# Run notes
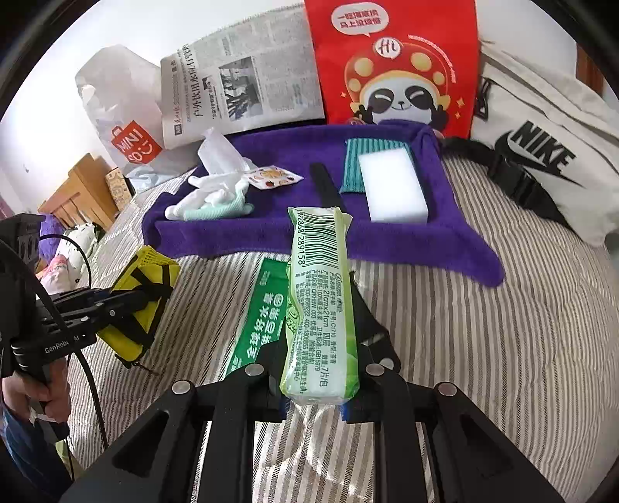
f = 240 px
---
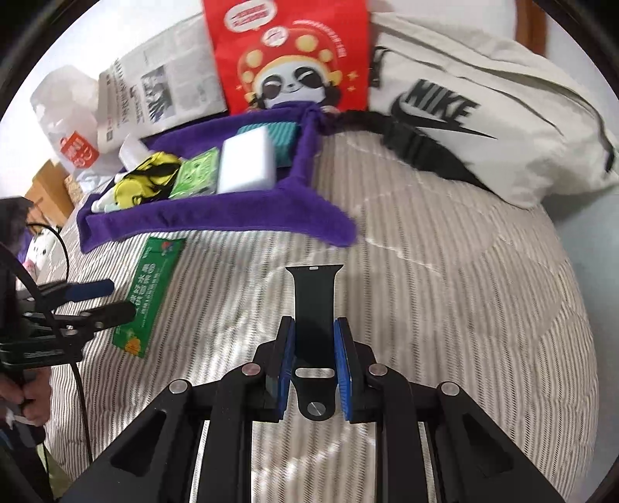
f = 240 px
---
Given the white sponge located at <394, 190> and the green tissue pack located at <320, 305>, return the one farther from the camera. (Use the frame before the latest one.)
The white sponge.

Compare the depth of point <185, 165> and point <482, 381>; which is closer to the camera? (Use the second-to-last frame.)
Point <482, 381>.

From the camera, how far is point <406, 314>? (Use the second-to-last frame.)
17.1 cm.

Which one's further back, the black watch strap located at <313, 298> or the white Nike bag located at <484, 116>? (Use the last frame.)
The white Nike bag.

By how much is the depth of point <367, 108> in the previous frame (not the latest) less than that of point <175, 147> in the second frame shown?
4.8 cm.

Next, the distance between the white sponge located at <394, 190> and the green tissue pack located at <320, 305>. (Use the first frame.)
15.2 cm.

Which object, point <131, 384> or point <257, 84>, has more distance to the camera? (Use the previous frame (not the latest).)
Point <257, 84>.

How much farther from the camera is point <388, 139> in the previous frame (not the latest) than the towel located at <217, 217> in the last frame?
8.6 cm.

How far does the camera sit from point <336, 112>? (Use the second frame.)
30.6 cm.

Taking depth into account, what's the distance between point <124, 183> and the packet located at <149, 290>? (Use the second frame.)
13.6 cm.

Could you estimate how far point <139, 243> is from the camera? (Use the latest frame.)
22.6 cm.

